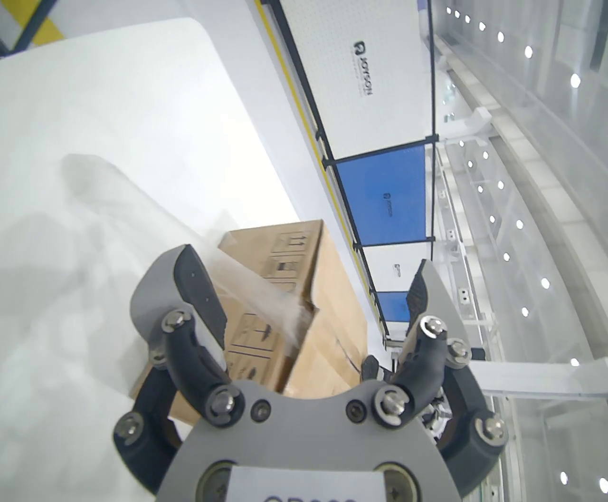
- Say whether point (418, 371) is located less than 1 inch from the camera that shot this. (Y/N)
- N
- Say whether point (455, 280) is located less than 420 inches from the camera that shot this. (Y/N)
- Y
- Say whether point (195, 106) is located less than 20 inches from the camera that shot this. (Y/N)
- Y
